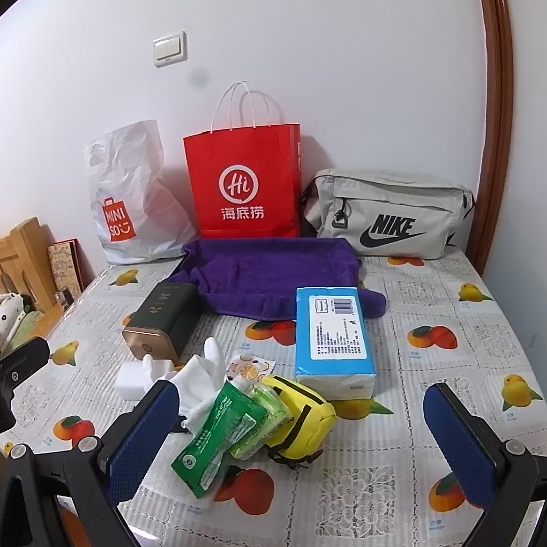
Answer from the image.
Quick one: is the blue tissue pack at [333, 355] under 0.046 meters wide? Answer in JSON.
=> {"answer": false}
What is the distance between the camera and the green wipes packet at [234, 414]? [meters] Answer in JSON.
=> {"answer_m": 0.266}
In this picture, how far from the camera is the white plastic wrapper at [140, 221]? [meters] Answer in JSON.
=> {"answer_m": 0.529}
